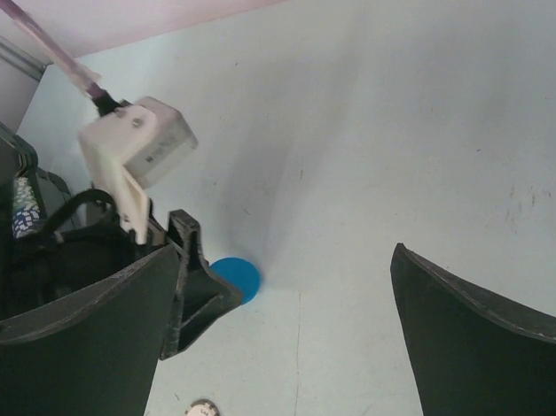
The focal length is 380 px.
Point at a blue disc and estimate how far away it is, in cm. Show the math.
Pixel: (235, 269)
Endpoints: (224, 258), (256, 293)
Size in the image = √((256 − 224)² + (293 − 258)²) = 47 px
Actual size ≈ 4.5 cm
Distance = focal length × actual size / size in the image = 380 × 4.5 / 47 = 36.4 cm
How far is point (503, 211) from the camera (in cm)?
27.0
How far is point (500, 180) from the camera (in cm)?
27.8
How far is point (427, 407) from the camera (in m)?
0.114
